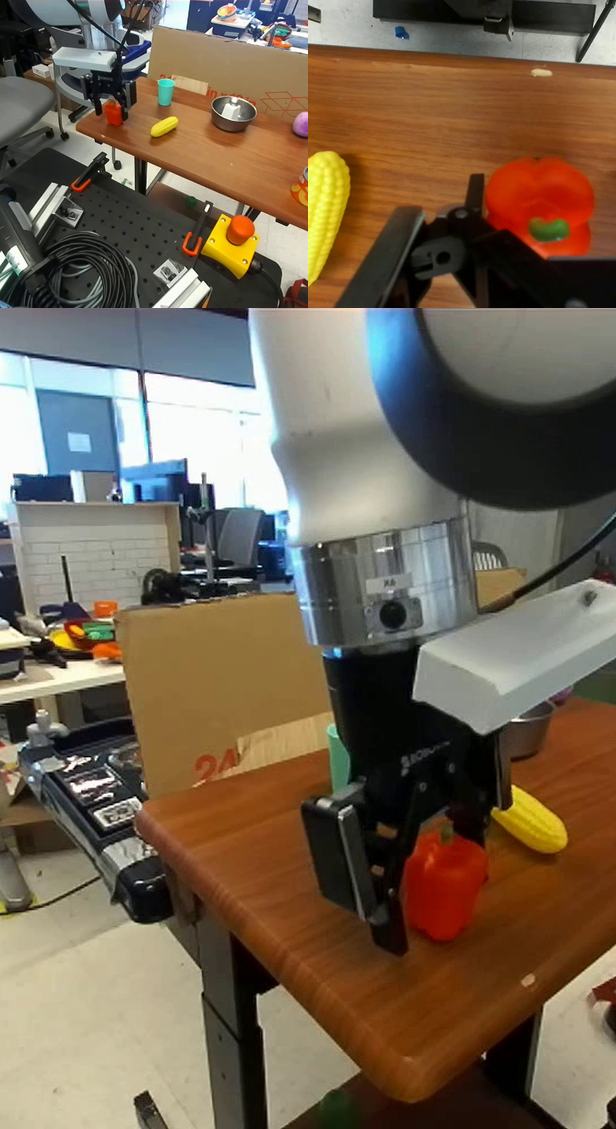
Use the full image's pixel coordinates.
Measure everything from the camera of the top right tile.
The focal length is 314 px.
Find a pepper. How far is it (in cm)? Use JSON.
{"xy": [541, 197], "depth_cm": 13.7}
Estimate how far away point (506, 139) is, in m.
0.184
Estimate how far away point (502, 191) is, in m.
0.140
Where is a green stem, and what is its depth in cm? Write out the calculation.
Position in the image: (549, 229)
Edge pixels: (529, 229), (569, 231)
Size in the image = √((569 - 529)² + (231 - 229)²) = 40 px
Physical size ≈ 1.6 cm
Depth = focal length × physical size / size in the image = 314 × 1.6 / 40 = 12.6 cm
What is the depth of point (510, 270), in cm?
8.3
